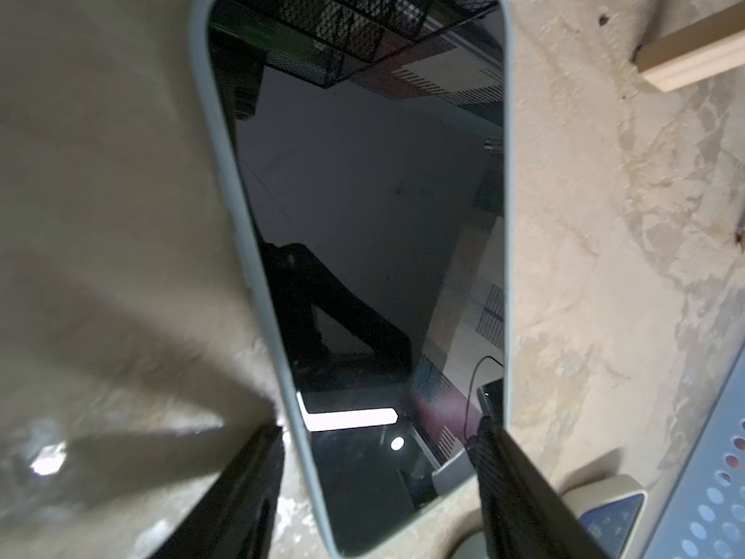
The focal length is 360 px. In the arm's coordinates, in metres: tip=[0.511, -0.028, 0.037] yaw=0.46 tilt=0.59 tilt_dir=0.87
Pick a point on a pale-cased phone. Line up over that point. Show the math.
Pale-cased phone: at (375, 209)
Where the gripper would land: (369, 424)
Gap right in the image ≈ 0.000 m
Gap up in the image ≈ 0.058 m
Image right, in the arm's axes = (cos(yaw), sin(yaw)) = (cos(0.46), sin(0.46)) = (0.896, 0.444)
Image up, in the arm's axes = (-sin(yaw), cos(yaw)) = (-0.444, 0.896)
Move = gap right · image right + gap up · image up = 0.000 · (0.896, 0.444) + 0.058 · (-0.444, 0.896) = (-0.026, 0.052) m
New position = tip + move = (0.511, -0.028) + (-0.026, 0.052) = (0.485, 0.024) m
Distance to move = √((-0.026)² + 0.052²) = 0.058 m
Lined up to begin with (within 0.02 m)? 0.058 ≥ 0.02, so no
